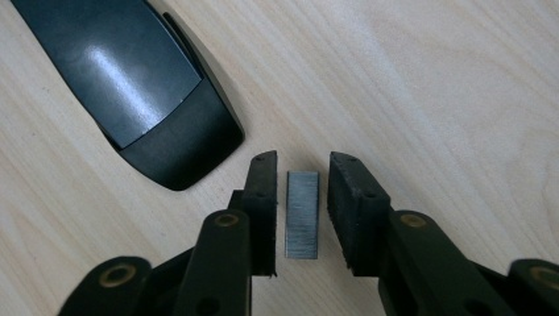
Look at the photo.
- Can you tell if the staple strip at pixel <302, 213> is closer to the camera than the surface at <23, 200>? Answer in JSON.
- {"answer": true}
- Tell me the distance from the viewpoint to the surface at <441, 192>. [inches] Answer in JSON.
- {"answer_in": 4.5}
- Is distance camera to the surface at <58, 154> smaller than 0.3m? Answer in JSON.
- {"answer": true}
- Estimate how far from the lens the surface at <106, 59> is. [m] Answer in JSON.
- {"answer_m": 0.111}
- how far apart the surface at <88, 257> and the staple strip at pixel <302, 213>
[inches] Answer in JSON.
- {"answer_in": 4.2}
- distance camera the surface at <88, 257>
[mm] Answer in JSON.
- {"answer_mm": 131}
